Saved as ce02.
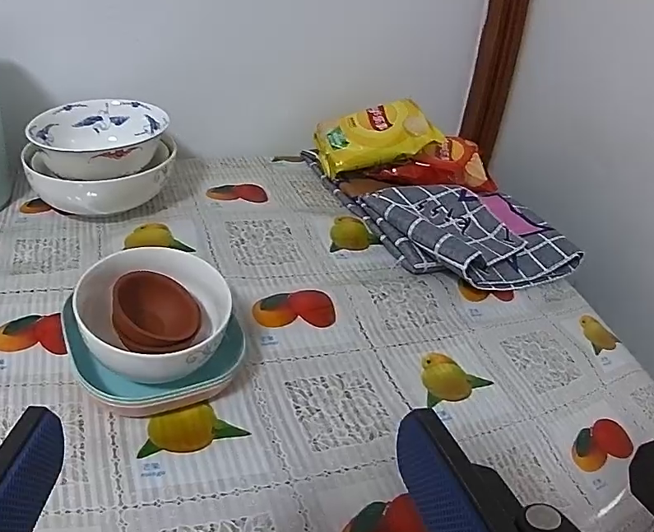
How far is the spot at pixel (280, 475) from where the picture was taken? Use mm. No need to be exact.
Roughly 346 millimetres.

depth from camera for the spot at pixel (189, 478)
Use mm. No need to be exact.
Roughly 325 millimetres.

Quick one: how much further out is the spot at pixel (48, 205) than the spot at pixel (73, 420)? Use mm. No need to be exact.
Roughly 224 millimetres.

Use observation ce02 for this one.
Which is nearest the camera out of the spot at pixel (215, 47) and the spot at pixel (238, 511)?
The spot at pixel (238, 511).

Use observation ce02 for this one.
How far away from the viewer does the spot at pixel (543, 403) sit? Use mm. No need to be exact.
Roughly 462 millimetres.

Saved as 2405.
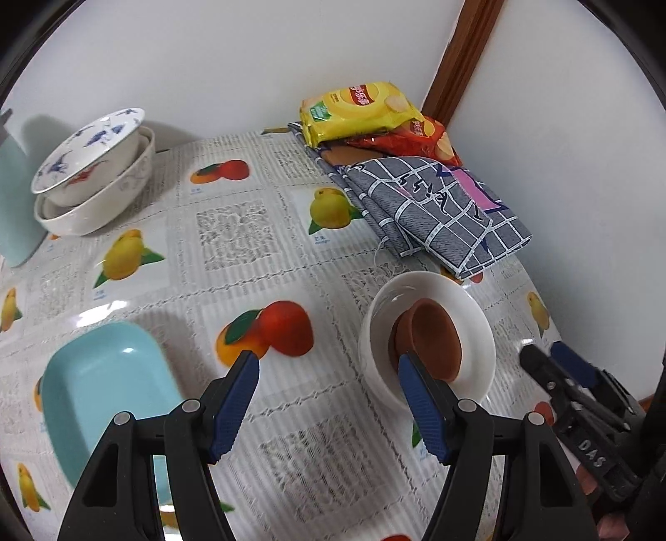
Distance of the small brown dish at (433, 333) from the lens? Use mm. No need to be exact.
Roughly 193 millimetres.

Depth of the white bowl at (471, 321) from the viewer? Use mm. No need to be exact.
Roughly 202 millimetres.

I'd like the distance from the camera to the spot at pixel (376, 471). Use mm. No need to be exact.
Roughly 169 millimetres.

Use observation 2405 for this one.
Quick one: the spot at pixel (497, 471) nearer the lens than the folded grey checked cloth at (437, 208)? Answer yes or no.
Yes.

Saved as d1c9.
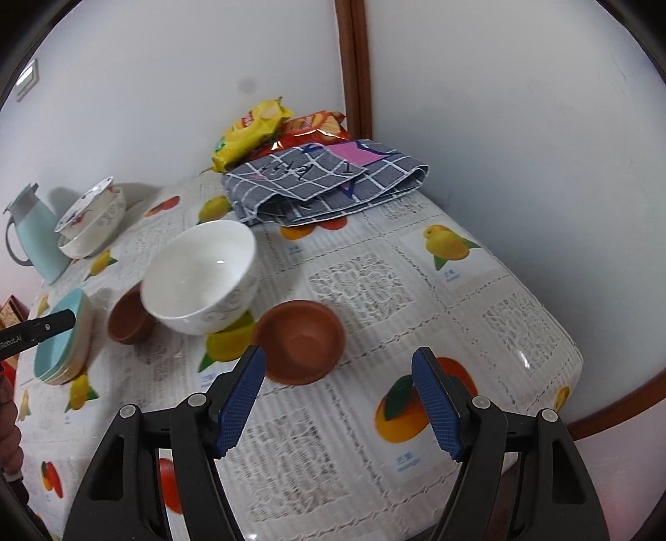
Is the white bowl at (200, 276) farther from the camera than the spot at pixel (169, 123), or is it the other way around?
The spot at pixel (169, 123).

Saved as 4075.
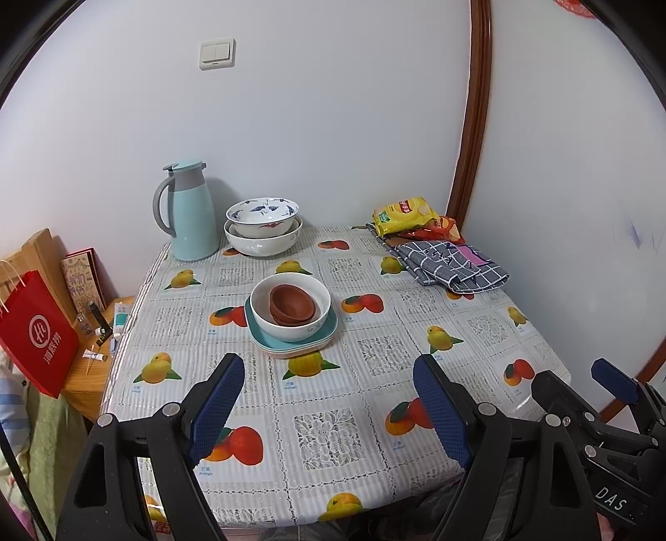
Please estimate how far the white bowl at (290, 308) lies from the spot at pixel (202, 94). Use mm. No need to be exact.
Roughly 581 millimetres.

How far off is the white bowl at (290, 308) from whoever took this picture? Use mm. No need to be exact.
Roughly 395 millimetres.

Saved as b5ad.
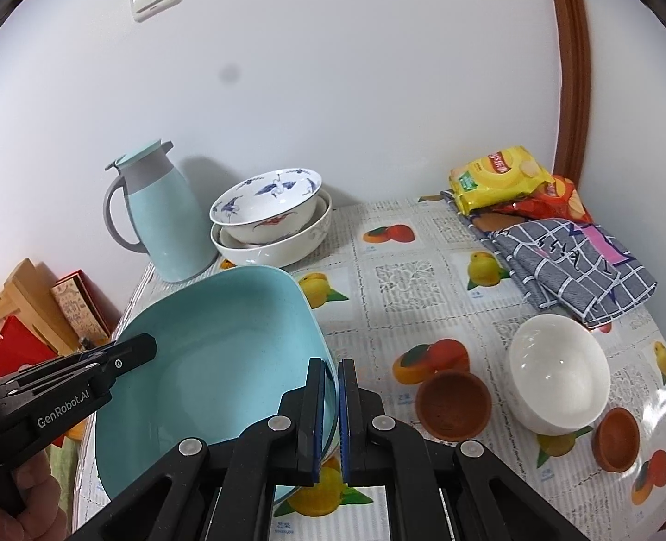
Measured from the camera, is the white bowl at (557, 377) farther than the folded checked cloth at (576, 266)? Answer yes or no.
No.

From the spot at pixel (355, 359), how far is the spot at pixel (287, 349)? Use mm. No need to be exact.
Roughly 164 millimetres.

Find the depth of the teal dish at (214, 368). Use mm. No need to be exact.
Roughly 150 millimetres.

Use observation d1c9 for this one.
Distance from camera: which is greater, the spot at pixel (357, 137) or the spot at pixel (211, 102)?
The spot at pixel (357, 137).

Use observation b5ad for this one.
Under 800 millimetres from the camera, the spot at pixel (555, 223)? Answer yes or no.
Yes.

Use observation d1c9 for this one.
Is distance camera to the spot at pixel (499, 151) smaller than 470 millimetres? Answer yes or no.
Yes.

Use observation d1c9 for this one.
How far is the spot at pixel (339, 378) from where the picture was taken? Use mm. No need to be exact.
Roughly 192 millimetres.

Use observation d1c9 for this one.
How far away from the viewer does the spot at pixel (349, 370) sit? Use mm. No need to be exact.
Roughly 195 millimetres.

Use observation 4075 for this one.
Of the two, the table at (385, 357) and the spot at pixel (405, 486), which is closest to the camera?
The spot at pixel (405, 486).

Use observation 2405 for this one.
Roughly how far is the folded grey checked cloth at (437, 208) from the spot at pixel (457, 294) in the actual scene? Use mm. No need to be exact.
Roughly 148 millimetres.

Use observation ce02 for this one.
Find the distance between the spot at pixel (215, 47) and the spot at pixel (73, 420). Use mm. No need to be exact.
Roughly 548 millimetres.

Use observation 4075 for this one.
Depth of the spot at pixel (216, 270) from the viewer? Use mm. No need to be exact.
Roughly 542 millimetres.

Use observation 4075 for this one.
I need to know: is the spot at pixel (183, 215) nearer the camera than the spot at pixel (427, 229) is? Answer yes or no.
Yes.

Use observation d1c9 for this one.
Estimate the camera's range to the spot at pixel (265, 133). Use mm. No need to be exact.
Roughly 393 millimetres.

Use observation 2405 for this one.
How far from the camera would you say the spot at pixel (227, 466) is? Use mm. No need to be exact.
Roughly 150 millimetres.

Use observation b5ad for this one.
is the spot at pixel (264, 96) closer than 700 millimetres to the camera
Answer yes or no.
Yes.

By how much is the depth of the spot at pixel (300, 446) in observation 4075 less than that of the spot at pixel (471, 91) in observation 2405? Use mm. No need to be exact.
110 millimetres.

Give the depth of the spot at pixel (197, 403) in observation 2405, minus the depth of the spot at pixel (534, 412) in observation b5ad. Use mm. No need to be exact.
-90 millimetres.

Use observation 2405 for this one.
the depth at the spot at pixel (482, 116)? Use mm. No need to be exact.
Roughly 392 millimetres.

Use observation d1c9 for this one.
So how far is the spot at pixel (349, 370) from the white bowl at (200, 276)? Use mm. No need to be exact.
Roughly 185 millimetres.

